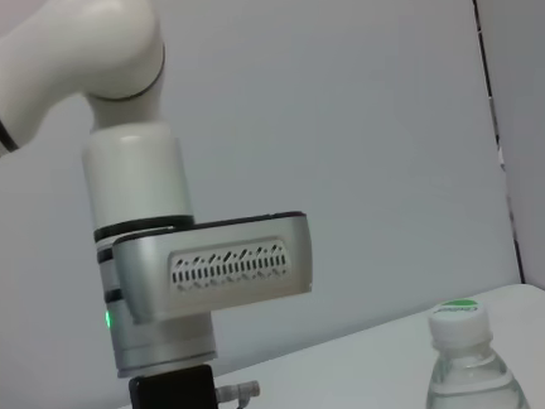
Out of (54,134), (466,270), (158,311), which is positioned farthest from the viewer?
(466,270)

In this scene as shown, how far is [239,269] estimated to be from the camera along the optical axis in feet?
1.30

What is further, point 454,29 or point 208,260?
point 454,29

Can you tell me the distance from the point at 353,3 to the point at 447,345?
0.51m

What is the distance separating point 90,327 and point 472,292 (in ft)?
1.47

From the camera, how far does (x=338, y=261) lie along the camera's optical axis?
87.7cm

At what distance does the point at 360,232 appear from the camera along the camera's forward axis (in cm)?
87.5

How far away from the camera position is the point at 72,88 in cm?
43.6

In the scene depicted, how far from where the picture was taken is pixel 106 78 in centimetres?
42.9

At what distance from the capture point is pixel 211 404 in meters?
0.42

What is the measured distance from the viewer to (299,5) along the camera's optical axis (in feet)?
2.67

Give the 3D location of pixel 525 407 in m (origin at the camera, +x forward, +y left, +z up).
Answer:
(0.417, -0.140, -0.112)

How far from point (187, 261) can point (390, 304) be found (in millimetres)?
552

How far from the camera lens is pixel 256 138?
0.83 m

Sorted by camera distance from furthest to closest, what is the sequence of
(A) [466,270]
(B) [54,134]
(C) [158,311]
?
(A) [466,270]
(B) [54,134]
(C) [158,311]

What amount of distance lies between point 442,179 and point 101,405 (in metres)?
0.46

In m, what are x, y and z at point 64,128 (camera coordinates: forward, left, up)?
(0.792, 0.210, 0.077)

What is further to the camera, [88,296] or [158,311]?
[88,296]

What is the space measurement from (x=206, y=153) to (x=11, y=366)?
30.8cm

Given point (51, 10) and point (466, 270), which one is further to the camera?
point (466, 270)

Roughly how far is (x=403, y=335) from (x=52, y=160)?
1.385 feet

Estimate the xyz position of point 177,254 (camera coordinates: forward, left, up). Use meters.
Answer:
(0.387, 0.048, -0.025)

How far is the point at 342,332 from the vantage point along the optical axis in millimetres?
898
